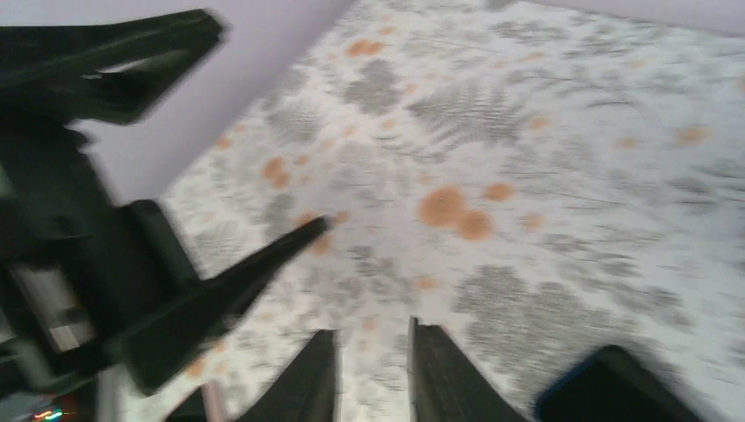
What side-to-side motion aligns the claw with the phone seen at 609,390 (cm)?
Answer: right: 13.9 cm
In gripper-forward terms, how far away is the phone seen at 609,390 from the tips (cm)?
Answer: 9.2 cm
